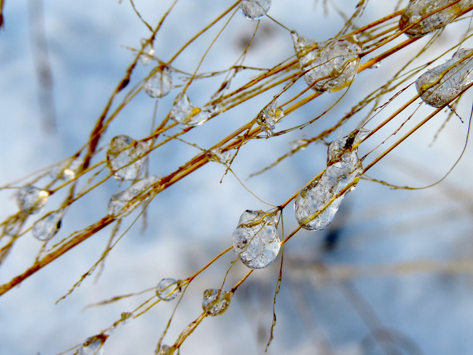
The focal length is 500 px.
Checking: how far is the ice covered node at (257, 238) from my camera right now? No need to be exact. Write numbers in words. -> seven centimetres
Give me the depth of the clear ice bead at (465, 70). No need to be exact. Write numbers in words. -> six centimetres
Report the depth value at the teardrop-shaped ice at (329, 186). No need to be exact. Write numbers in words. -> six centimetres
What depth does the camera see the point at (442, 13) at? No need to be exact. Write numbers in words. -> seven centimetres
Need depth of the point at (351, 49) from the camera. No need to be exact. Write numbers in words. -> seven centimetres
